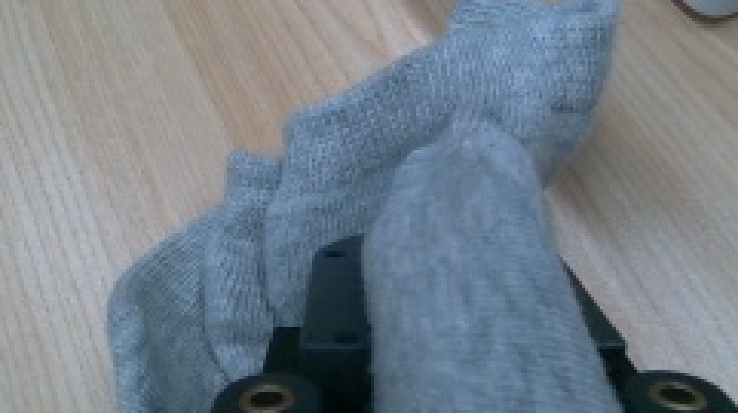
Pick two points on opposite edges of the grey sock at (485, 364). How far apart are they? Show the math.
True size: about 2.4 cm
Endpoints: (375, 403), (586, 330)
Size in pixels = sqrt((586 - 375)^2 + (403 - 330)^2) = 223 px
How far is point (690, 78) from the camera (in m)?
0.14
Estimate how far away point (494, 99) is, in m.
0.11
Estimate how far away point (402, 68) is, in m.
0.11
